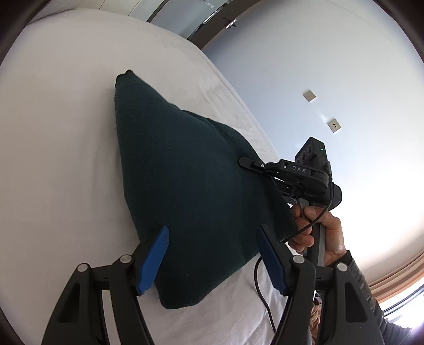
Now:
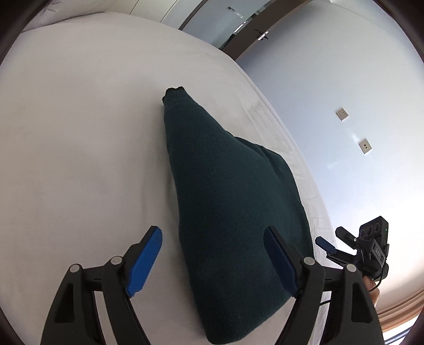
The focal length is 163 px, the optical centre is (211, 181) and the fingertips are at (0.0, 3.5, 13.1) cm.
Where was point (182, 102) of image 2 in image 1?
[132, 83]
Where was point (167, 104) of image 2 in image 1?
[117, 89]
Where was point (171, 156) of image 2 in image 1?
[120, 134]
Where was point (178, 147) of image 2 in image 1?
[126, 126]
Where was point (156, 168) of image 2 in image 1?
[107, 147]
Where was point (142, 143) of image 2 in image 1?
[94, 124]
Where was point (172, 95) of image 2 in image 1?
[120, 80]
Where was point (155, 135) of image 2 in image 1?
[107, 118]
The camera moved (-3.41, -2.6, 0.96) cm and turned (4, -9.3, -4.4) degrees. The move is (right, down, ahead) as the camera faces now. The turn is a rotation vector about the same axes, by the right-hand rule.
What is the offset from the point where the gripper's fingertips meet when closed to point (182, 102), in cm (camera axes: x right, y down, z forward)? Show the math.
In image 1: (132, 83)
Lens distortion: too large to triangulate
Depth by eye: about 20.7 cm
Right of the camera: about -4.0 cm
Down from the camera: about -11.0 cm
From the fingertips = (right, down, depth) - fingertips = (-4.0, -11.0, 20.7) - (0.0, 3.5, 13.1) = (-4.0, -14.5, 7.6) cm
Between the fingers? no
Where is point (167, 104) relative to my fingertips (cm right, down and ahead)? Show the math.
In image 1: (117, 89)
Lens distortion: too large to triangulate
Depth by eye: about 21.0 cm
Right of the camera: about -6.3 cm
Down from the camera: about -11.1 cm
From the fingertips = (right, down, depth) - fingertips = (-6.3, -11.1, 21.0) - (0.0, 3.5, 13.1) = (-6.3, -14.6, 7.9) cm
Between the fingers? no
